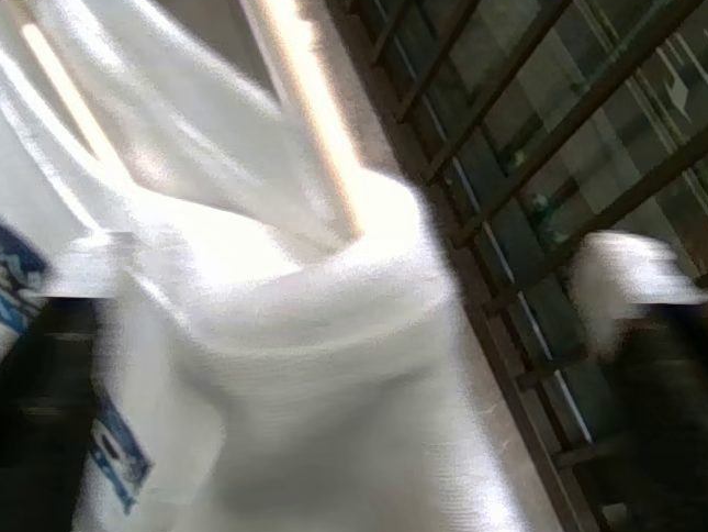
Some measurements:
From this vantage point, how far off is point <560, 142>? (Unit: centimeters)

102.4 cm.

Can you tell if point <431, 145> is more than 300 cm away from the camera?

Nope.

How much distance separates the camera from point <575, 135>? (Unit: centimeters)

99.7 cm.

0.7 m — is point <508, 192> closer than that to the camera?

Nope.

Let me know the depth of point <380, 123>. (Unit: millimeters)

1397 mm.

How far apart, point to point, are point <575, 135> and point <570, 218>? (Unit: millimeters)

118 mm.

